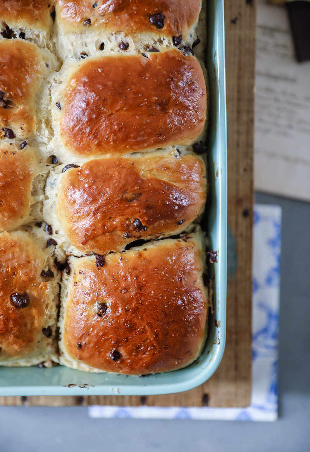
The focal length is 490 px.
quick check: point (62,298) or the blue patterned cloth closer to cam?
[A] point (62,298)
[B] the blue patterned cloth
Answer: A
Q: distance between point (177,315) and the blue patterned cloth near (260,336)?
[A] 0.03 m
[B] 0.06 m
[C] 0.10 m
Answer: C
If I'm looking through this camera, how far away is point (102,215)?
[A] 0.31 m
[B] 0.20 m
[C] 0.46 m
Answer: B
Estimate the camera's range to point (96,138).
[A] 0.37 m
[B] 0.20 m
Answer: B
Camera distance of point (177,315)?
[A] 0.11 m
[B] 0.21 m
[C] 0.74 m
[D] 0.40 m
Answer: B
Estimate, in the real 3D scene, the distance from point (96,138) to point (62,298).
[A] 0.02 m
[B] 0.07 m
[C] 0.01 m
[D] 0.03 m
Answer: B
